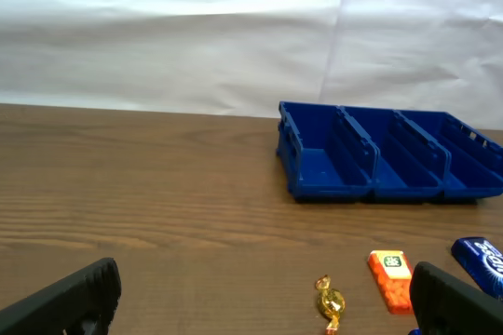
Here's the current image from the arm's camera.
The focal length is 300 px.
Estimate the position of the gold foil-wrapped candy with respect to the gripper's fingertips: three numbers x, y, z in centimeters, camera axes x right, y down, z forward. 6.5, 8.2, 17.3
